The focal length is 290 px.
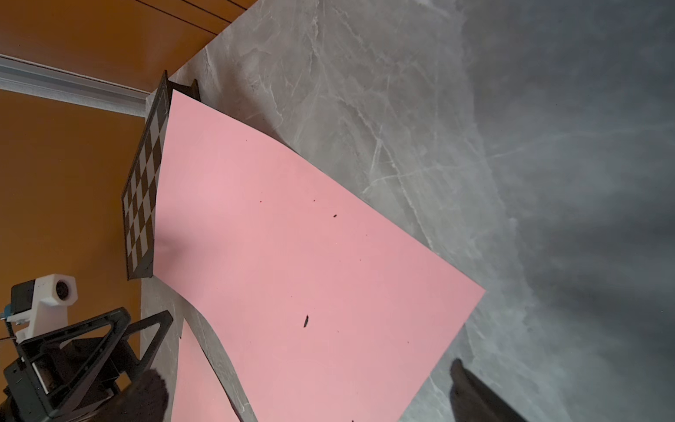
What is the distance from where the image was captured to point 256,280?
25.6cm

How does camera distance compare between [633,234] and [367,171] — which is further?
[367,171]

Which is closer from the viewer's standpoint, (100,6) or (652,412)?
(652,412)

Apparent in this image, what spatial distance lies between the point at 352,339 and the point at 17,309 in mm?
336

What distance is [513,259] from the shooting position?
12.6 cm

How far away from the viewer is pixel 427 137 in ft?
0.499

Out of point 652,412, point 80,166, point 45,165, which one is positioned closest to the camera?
point 652,412

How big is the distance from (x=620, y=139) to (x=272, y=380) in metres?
0.248

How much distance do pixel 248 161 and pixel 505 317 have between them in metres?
0.216

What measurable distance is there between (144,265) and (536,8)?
514 mm

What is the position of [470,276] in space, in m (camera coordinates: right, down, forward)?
(0.058, 0.027, 0.137)

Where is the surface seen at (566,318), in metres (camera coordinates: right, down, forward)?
(0.082, 0.037, 0.115)

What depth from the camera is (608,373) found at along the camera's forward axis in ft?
0.352

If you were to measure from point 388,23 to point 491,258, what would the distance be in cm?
12.7

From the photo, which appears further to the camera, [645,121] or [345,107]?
[345,107]

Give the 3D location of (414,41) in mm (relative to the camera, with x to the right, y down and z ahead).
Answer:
(38, -81, 158)

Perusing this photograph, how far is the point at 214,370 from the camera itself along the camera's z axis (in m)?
0.313

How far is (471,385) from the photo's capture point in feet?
0.288

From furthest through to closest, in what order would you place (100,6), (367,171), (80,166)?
(80,166), (100,6), (367,171)

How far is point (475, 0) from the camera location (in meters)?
0.139

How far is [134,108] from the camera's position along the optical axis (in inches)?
22.56

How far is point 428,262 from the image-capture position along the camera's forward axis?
0.490 feet

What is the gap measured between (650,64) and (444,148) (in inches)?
2.56
